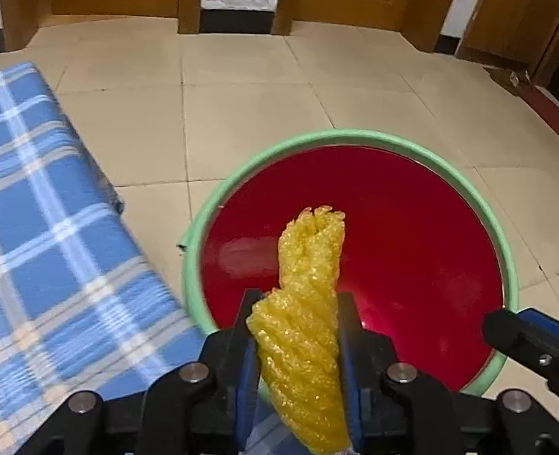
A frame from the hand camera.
How far is the spot at pixel (x=497, y=21) from me, looking through this camera? Give it in feet.
Answer: 5.8
Is the spot at pixel (x=487, y=134) set back farther from the camera than the spot at pixel (x=460, y=87)?
Answer: No.
The spot at pixel (x=147, y=45) — depth? Give it in feet.
Answer: 4.7
Report the depth value at the spot at pixel (x=516, y=347). Give it in feet.
Answer: 0.4
So how far away from us is the spot at pixel (x=183, y=371) in this picture? Give it in feet.
Answer: 0.3
